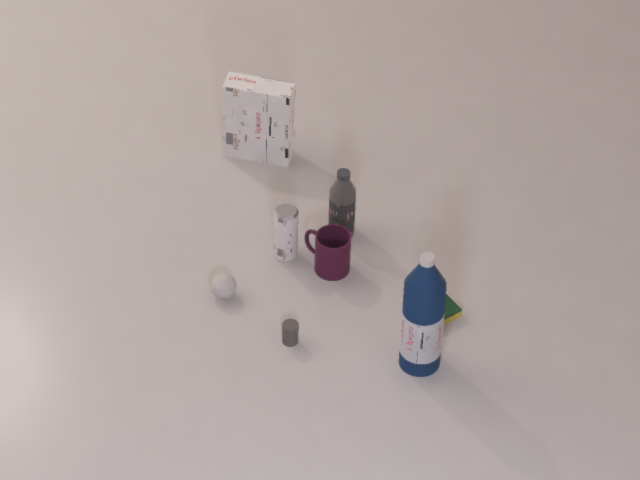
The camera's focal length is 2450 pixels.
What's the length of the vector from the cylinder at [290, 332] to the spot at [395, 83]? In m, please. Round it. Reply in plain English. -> approx 0.9 metres
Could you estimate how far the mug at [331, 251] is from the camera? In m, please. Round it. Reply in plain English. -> Around 5.3 metres.
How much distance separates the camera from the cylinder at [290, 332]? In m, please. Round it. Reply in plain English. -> About 5.2 metres from the camera.
